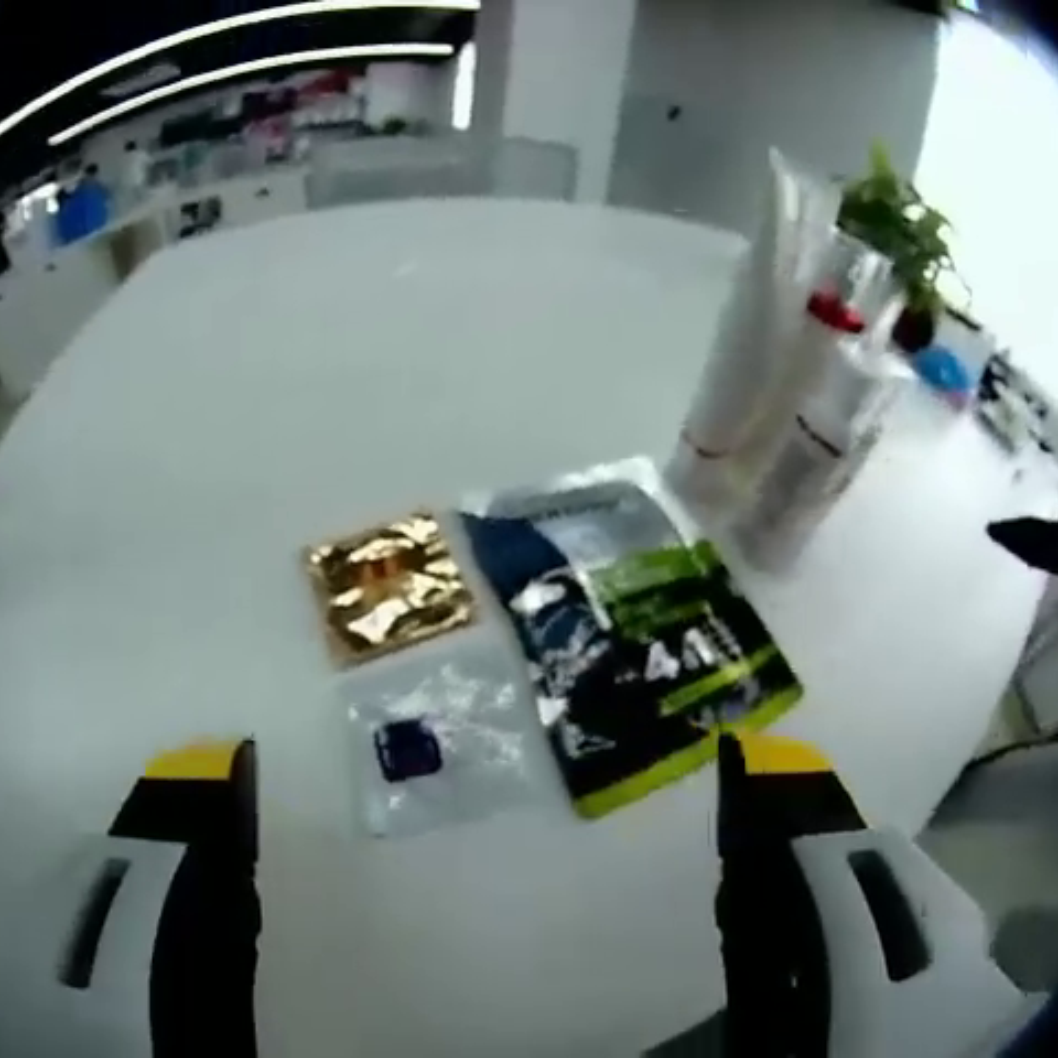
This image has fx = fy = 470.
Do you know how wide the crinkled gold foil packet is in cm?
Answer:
6.4 cm
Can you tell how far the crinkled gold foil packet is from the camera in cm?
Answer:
19.9 cm
